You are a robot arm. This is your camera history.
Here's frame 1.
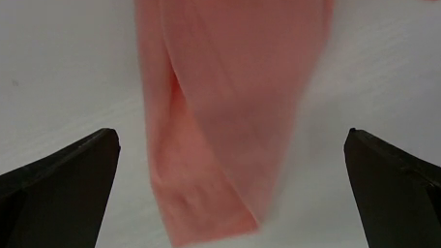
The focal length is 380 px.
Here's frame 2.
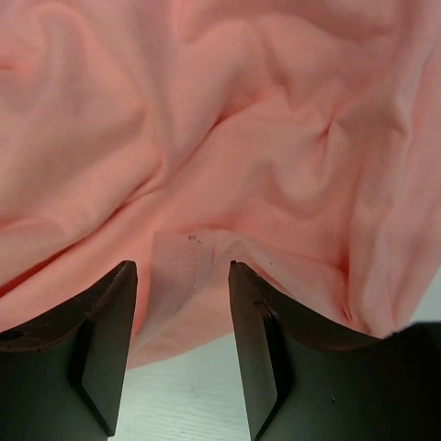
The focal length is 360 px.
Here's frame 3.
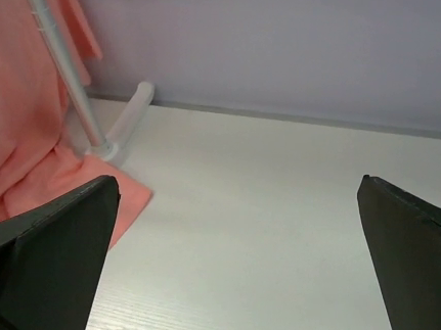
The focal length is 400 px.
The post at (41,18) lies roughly 0.443 metres from the fingertips.
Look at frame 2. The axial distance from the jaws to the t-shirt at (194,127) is 0.055 metres.
